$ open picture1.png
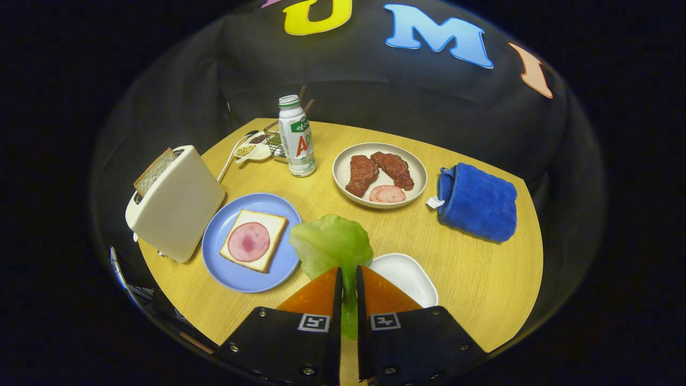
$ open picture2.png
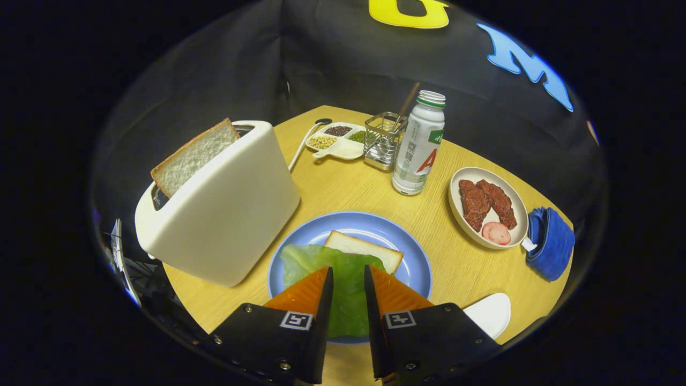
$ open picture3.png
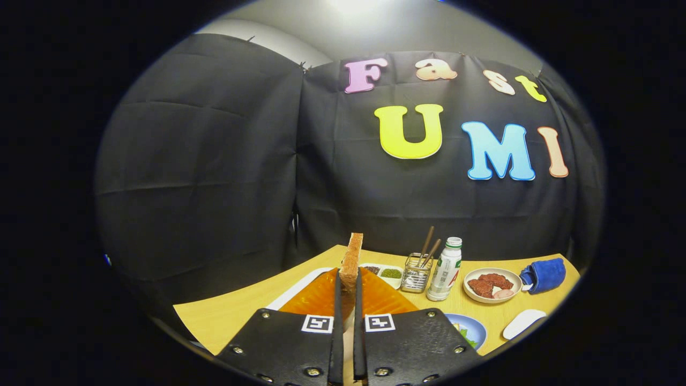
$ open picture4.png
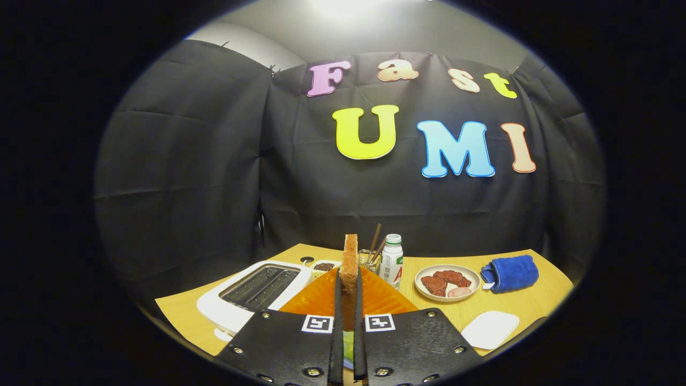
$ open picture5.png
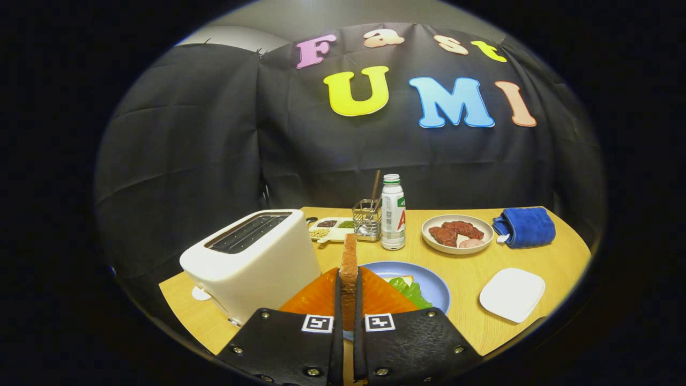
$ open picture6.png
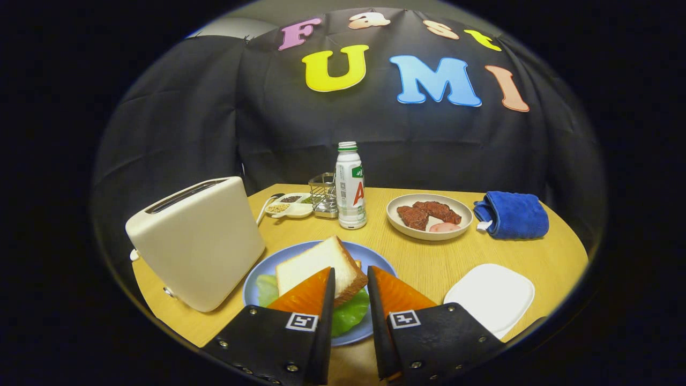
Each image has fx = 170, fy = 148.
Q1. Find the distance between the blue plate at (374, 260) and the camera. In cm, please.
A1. 23.1

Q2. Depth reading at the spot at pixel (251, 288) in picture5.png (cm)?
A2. 13.2

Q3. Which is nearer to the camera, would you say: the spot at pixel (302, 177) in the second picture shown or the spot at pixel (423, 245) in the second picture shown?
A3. spot at pixel (423, 245) in the second picture shown

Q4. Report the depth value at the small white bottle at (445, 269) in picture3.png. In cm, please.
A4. 31.4

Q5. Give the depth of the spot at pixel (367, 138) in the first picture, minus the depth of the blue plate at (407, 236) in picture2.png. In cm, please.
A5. 28.6

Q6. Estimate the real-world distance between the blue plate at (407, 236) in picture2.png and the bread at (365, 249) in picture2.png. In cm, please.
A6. 5.8

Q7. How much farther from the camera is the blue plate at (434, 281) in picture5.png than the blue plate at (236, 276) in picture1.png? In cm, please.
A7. 3.1

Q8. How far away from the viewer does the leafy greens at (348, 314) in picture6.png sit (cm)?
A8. 12.6

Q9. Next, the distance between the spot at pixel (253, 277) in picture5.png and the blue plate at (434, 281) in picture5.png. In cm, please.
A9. 27.4

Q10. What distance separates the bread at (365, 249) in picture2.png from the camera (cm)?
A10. 20.6

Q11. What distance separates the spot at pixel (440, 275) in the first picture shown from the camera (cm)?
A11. 21.4

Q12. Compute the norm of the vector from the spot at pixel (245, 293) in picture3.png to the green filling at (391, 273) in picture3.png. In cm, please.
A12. 46.4

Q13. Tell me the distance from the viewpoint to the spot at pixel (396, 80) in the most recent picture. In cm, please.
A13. 49.4

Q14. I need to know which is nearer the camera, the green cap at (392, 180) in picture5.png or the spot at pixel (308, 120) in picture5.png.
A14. green cap at (392, 180) in picture5.png

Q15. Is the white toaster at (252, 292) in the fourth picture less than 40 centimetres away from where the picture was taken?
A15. yes

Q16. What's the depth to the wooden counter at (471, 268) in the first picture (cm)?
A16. 21.3

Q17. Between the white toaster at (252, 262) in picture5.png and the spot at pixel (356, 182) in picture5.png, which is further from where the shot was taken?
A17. spot at pixel (356, 182) in picture5.png

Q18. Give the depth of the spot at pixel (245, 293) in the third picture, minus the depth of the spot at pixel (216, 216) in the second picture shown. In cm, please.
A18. 21.8

